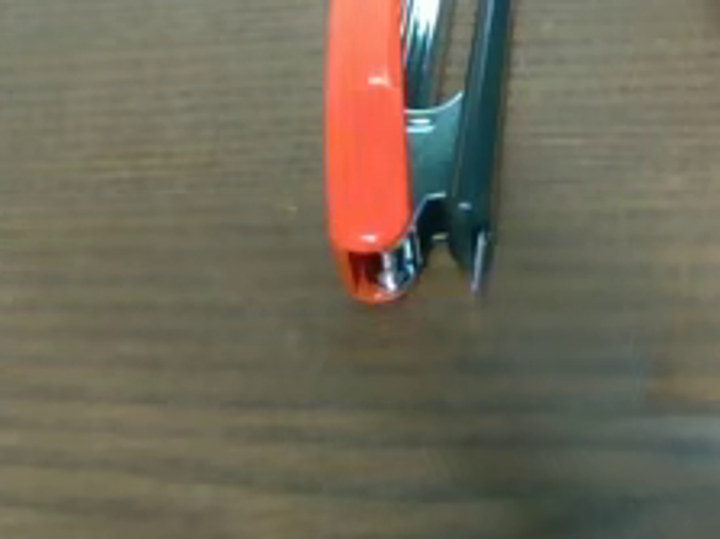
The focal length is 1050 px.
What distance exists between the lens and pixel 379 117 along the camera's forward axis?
7.79 inches

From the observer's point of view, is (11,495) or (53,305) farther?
(53,305)

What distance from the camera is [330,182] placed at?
0.193m

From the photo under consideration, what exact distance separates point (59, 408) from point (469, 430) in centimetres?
7.9

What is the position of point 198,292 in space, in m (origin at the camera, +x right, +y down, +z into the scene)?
(-0.032, 0.005, 0.212)

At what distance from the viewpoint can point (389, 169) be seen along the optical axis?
19.2 centimetres

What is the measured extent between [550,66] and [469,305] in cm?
6.2

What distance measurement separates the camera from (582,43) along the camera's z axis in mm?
232

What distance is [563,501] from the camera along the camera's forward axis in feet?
0.586

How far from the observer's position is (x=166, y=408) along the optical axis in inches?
7.86

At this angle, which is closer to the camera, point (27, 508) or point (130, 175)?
point (27, 508)

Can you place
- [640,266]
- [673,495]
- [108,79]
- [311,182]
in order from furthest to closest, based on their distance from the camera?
[108,79] → [311,182] → [640,266] → [673,495]

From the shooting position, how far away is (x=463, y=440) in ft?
0.614

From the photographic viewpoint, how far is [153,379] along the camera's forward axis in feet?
0.666

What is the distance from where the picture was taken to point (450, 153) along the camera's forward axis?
20.6cm

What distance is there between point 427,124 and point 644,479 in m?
0.080

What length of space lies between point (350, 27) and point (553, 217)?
0.055 m

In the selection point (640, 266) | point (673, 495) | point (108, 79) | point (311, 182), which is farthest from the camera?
point (108, 79)

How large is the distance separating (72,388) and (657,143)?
0.127 meters

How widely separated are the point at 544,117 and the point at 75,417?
11.3cm

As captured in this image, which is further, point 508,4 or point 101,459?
point 508,4

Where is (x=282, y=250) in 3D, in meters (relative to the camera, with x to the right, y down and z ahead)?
(-0.015, -0.004, 0.215)

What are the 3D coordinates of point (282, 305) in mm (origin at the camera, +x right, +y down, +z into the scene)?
(-15, 7, 208)
